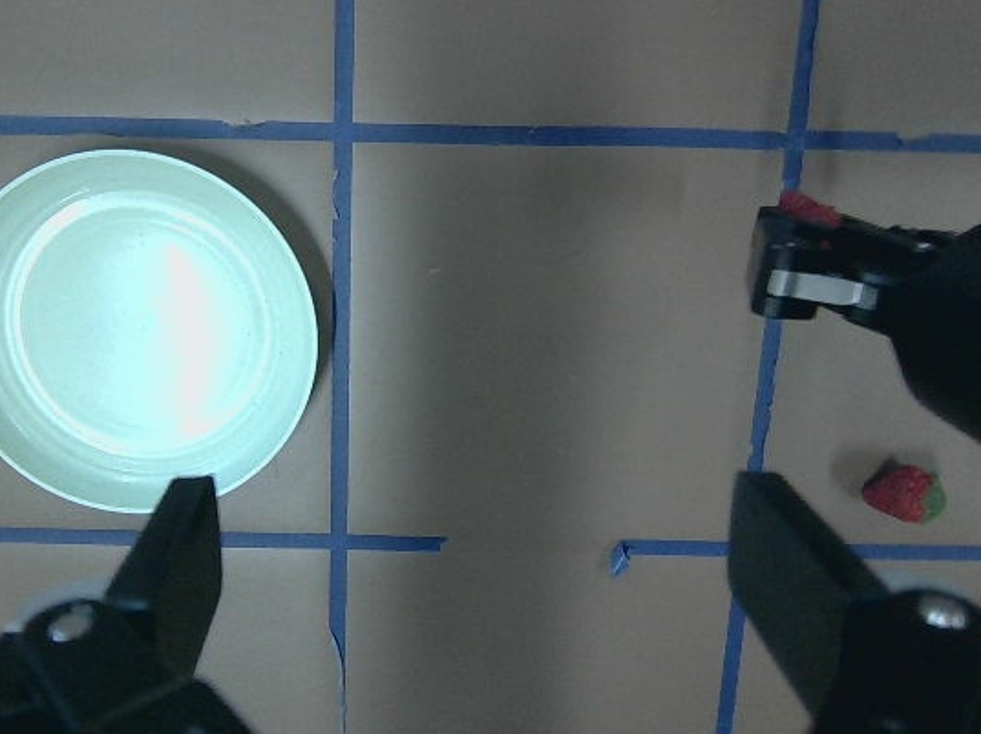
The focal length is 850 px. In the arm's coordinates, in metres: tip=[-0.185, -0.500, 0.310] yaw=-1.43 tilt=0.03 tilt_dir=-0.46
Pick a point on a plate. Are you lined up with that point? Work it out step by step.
Plate: at (130, 336)
Where the gripper would land: (437, 260)
Gap right in the image: about -0.169 m
Gap up in the image: about -0.039 m
Image right, in the arm's axes = (cos(yaw), sin(yaw)) = (cos(-1.43), sin(-1.43)) = (0.140, -0.990)
Image up, in the arm's axes = (-sin(yaw), cos(yaw)) = (0.990, 0.140)
Move = gap right * image right + gap up * image up = -0.169 * (0.140, -0.990) + (-0.039) * (0.990, 0.140) = (-0.062, 0.162) m
New position = tip + move = (-0.185, -0.500) + (-0.062, 0.162) = (-0.247, -0.338) m
Length of the move = sqrt((-0.062)^2 + 0.162^2) = 0.173 m
Lined up (within 0.02 m)? 0.173 >= 0.02, so no
